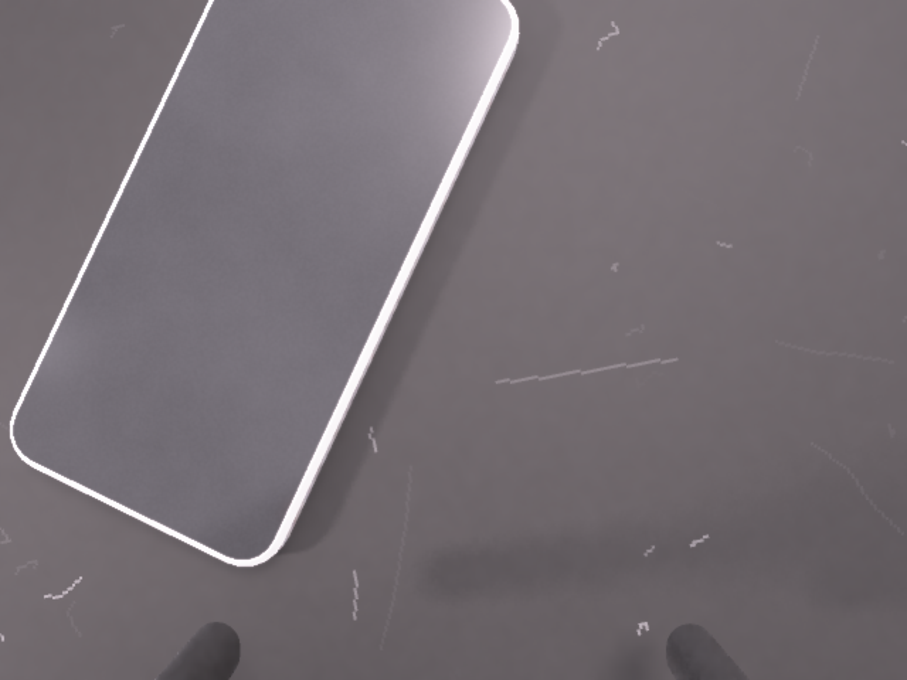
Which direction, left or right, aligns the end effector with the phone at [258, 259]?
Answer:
left
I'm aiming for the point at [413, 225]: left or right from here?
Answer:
left
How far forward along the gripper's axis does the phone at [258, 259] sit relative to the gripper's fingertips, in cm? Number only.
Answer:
2.4
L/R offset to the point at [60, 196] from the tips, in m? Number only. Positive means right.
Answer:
-0.106
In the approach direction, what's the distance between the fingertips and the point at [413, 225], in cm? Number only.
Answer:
2.2
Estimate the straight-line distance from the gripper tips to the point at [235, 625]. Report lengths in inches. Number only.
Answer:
2.5
